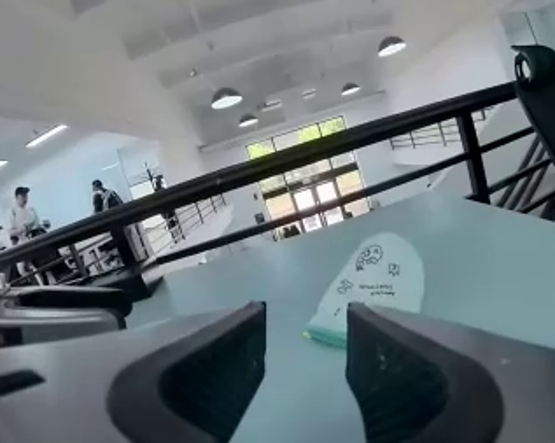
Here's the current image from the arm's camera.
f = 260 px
Operator: From this vantage point, how far off is pixel (231, 97)?
A. 1.00 m
B. 2.02 m
C. 4.08 m
D. 8.24 m
Robot: C
Operator: How far away does pixel (256, 70) sit from the point where this was shot?
A. 3.43 m
B. 5.27 m
Robot: B
Operator: Along the viewing direction, how far away is pixel (214, 46)?
A. 4.31 m
B. 2.71 m
Robot: A
